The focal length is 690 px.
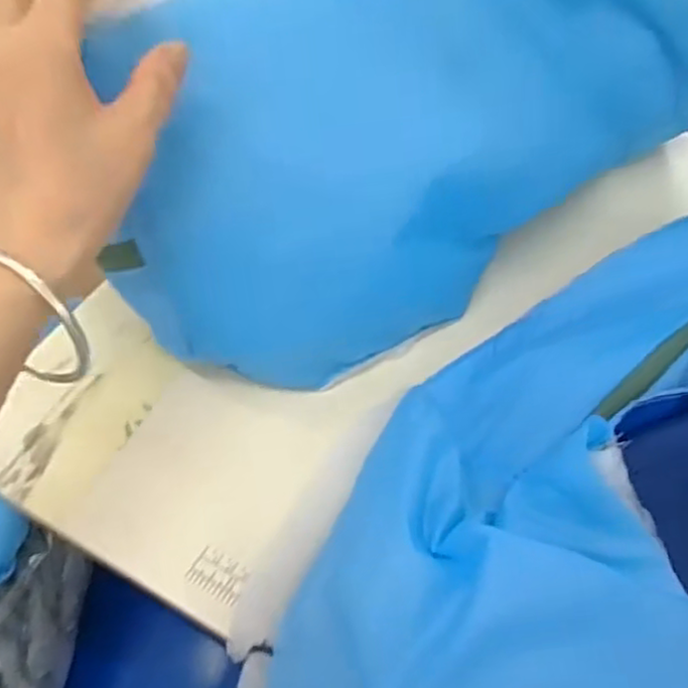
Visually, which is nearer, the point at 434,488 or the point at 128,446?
the point at 434,488

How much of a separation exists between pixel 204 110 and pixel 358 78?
79mm

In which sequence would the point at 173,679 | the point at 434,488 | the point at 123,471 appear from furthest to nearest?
the point at 173,679 > the point at 123,471 > the point at 434,488

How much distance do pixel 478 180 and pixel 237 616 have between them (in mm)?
295

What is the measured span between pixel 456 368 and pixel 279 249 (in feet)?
0.433

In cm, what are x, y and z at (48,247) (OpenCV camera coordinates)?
(-11.9, -3.5, 31.0)

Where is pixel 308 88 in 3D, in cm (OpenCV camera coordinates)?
(-1.5, -12.4, 39.0)

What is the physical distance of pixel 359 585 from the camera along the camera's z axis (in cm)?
33.0

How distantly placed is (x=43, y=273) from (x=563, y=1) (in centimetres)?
32.6

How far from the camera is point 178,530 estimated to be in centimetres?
40.5

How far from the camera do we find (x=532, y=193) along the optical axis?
1.614 ft

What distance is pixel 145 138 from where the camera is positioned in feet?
1.123

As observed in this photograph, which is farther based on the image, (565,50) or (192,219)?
(565,50)

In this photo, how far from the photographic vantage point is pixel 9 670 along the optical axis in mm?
476

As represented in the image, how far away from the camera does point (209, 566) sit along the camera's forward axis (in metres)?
0.390

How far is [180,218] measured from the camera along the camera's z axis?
15.62 inches

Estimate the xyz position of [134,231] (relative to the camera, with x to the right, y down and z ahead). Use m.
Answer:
(-0.108, -0.054, 0.397)

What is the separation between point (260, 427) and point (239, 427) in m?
0.013

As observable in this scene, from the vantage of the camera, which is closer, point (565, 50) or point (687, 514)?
point (687, 514)

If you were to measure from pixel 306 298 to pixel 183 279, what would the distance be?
0.222ft

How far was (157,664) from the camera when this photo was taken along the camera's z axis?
581 mm

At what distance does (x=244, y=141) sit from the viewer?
39.2cm

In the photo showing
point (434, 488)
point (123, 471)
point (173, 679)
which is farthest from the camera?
point (173, 679)
